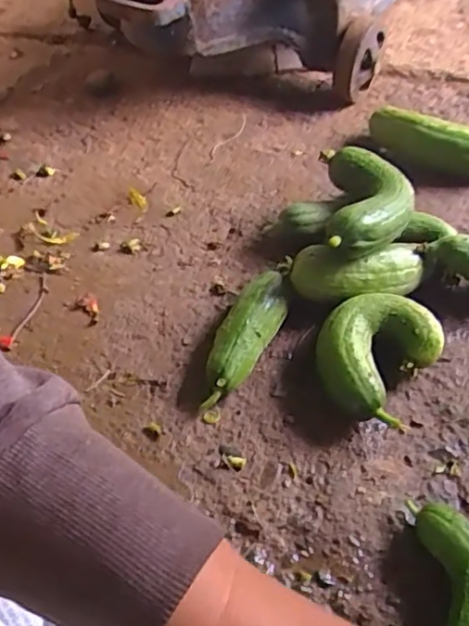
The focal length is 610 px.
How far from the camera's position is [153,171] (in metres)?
0.854

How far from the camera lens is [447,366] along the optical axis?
0.649 metres

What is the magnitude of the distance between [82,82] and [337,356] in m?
0.735

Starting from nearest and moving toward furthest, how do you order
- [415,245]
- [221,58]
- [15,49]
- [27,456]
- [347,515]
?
[27,456]
[347,515]
[415,245]
[221,58]
[15,49]

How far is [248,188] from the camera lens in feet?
2.717

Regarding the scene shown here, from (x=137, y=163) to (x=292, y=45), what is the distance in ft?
1.053

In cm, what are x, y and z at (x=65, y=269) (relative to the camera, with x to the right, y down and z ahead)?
(-20.4, -5.2, 73.0)

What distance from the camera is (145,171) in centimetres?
85.5

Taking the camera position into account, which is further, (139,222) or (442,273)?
(139,222)

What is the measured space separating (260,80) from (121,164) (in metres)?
0.323

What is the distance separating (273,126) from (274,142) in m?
0.051

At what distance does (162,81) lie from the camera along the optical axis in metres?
1.036

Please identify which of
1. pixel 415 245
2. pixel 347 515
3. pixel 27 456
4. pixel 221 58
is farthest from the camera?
pixel 221 58

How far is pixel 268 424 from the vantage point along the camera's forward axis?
1.964 feet

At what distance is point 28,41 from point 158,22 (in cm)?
49.0

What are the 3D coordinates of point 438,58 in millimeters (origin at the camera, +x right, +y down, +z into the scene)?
(359, -446, 1083)

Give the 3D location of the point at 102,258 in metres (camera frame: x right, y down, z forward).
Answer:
(-0.163, -0.067, 0.749)

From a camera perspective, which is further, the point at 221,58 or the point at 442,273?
the point at 221,58

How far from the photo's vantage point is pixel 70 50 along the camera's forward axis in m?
1.117

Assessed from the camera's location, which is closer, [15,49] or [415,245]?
[415,245]

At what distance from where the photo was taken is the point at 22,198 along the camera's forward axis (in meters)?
0.830

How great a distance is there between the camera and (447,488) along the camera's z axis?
563 mm

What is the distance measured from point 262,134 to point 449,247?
36.2 centimetres
